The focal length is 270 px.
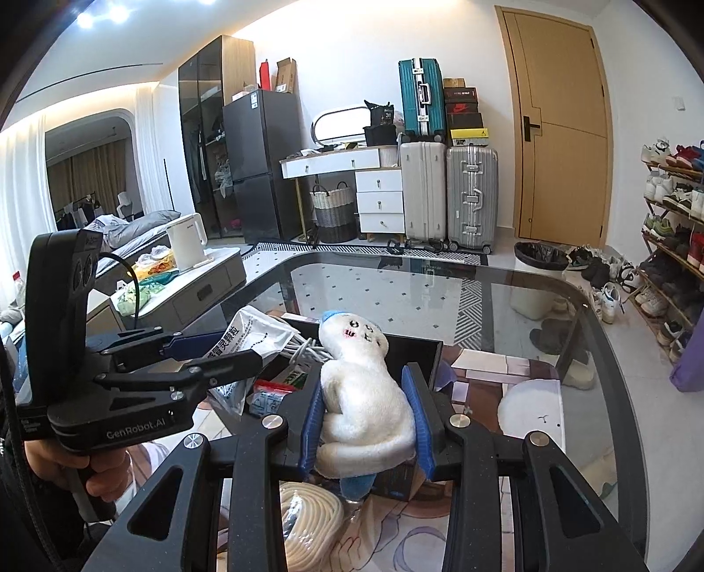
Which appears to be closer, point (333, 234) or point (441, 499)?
point (441, 499)

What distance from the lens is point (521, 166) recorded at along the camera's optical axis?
1699 millimetres

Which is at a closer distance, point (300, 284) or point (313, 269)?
point (300, 284)

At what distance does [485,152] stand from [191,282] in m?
1.742

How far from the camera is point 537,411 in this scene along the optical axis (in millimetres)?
222

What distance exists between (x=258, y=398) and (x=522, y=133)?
2376 millimetres

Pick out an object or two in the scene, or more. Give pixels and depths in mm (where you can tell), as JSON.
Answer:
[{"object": "white plush toy", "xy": [361, 387], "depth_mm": 101}, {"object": "glass table", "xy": [506, 281]}]

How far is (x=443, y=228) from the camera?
178.3cm

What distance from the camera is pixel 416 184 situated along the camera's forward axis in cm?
167.4

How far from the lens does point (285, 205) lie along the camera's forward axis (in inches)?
86.22

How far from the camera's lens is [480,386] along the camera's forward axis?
0.873 feet

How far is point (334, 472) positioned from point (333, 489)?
0.131m

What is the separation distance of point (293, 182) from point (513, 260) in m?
1.923

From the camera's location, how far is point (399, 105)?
1.568 metres

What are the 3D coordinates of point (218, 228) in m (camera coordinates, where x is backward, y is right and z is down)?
(-2.622, -1.634, -0.858)

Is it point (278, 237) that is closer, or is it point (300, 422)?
point (300, 422)

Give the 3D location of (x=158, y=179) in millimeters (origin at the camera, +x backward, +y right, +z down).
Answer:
(-2362, -2591, -1573)

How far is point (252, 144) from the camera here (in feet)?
6.140
